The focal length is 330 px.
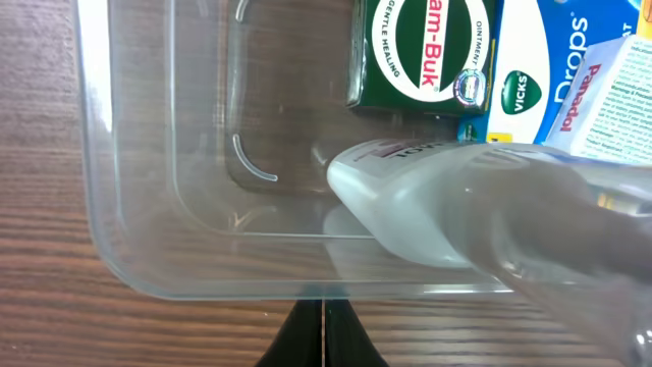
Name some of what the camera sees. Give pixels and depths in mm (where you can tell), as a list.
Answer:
- Panadol box (617, 102): 138 mm
- clear wall (132, 153)
- white bottle (428, 194)

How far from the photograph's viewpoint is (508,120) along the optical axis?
15.2 centimetres

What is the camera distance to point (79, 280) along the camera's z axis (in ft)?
0.56

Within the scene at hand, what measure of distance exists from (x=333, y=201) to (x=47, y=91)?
15.0cm

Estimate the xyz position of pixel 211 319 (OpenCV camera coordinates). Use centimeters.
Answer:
(-6.5, 7.5, 18.3)

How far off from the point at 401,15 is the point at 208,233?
0.14m

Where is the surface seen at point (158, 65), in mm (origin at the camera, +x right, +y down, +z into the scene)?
(-83, -58, 162)

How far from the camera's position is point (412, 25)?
14.4 cm

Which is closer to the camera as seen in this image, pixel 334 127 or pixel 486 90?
pixel 486 90

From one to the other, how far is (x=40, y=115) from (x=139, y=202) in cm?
6.0

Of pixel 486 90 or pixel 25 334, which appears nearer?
pixel 486 90

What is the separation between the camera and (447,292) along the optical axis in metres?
0.20

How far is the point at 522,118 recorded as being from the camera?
6.01 inches

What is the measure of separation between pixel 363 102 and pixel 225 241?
0.10 m

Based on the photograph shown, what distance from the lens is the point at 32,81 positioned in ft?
0.51

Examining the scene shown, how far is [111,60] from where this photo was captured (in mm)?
159

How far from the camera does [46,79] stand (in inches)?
6.13
